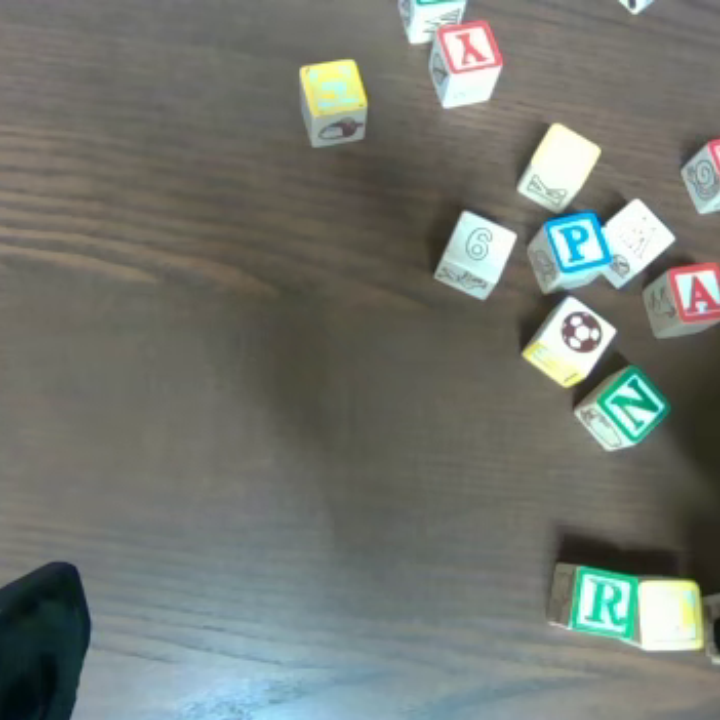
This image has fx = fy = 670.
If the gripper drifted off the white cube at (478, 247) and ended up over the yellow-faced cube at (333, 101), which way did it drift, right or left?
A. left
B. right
A
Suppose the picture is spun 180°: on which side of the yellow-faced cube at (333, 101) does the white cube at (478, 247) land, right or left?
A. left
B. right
A
